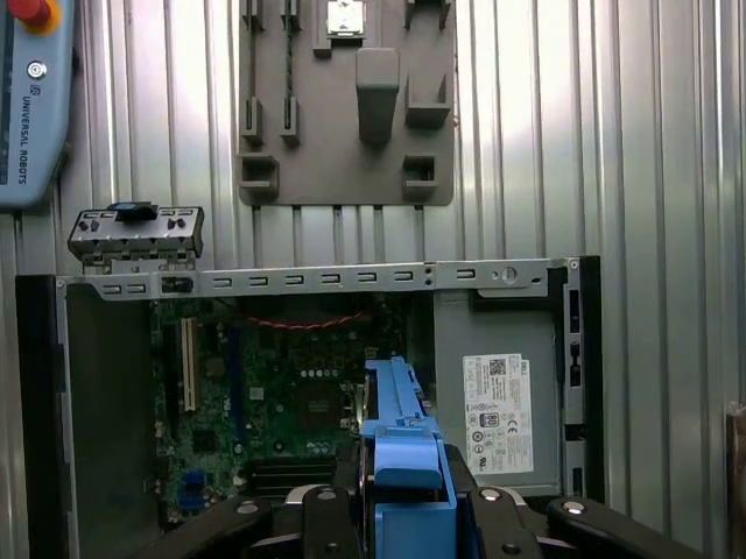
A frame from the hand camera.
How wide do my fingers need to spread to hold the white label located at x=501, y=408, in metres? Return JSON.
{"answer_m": 0.042}

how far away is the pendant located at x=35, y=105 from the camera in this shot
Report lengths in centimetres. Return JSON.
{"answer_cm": 41.7}

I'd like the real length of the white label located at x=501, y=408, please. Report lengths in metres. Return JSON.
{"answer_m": 0.077}

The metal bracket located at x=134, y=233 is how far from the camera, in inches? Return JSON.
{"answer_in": 12.6}

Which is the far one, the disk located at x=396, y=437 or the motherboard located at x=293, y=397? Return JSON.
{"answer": "motherboard"}

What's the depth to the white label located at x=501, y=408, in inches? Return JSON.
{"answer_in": 11.7}

